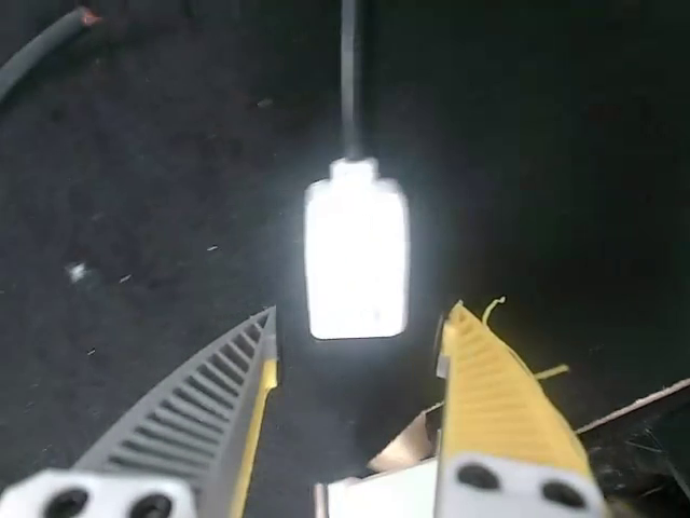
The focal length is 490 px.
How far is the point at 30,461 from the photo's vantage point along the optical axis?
20.8 cm

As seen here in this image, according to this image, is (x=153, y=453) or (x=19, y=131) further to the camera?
(x=19, y=131)

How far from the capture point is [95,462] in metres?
0.08

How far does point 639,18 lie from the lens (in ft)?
0.46

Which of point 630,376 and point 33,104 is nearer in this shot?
point 33,104

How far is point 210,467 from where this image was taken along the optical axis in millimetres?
80

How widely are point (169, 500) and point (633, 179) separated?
163 mm

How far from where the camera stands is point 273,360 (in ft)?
0.38

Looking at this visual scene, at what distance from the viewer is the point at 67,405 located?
0.20 m

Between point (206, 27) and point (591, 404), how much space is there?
0.20m

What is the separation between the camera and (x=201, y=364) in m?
0.10

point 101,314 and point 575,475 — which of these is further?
point 101,314

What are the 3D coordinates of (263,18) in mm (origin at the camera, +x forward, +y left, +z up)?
(140, 19, 66)

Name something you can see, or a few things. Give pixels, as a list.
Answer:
- white socket (356,248)

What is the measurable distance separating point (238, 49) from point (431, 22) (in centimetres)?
5.6

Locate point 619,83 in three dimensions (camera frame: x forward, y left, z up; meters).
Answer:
(0.148, -0.086, 0.050)

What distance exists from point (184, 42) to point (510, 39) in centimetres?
9.4

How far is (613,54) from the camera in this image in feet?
0.47
